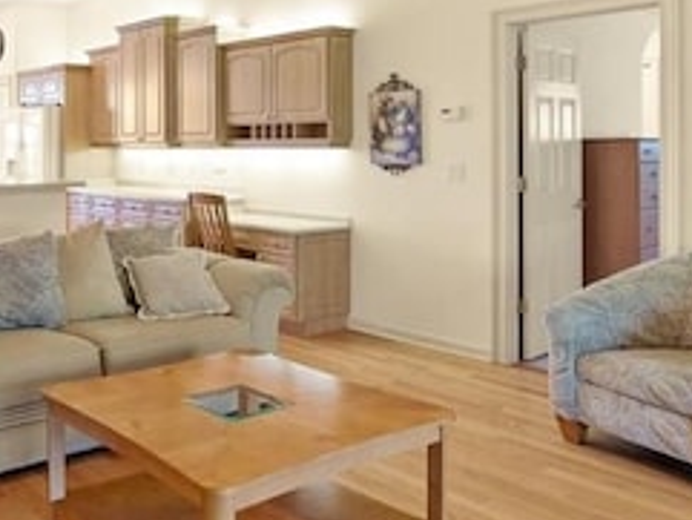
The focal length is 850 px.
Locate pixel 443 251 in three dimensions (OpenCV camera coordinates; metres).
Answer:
(0.57, -0.09, 5.62)

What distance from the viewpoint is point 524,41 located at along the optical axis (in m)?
5.20

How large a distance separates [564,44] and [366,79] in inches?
49.7

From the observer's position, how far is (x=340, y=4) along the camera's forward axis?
5970mm

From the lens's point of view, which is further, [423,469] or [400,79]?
[400,79]

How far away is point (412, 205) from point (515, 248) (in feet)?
2.38

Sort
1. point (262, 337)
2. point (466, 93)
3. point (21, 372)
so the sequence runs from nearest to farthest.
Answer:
point (21, 372) < point (262, 337) < point (466, 93)

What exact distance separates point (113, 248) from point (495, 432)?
197 cm

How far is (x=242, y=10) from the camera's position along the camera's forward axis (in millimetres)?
6717

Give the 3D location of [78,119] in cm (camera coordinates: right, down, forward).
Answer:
(-272, -143, 830)

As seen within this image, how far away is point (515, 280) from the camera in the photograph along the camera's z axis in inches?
213

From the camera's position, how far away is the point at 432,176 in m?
5.62

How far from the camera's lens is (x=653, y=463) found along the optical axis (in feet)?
13.1

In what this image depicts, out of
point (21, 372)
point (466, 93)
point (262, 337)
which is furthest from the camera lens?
point (466, 93)

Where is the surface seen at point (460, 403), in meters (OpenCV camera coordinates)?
(0.53, 0.68, 4.66)

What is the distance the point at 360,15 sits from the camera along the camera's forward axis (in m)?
5.86

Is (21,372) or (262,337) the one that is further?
(262,337)

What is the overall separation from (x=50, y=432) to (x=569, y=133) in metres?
3.98

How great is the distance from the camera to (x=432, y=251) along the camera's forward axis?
569cm

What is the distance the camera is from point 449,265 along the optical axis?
5.60 metres

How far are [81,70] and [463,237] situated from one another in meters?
4.67

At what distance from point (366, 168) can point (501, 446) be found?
8.06 feet
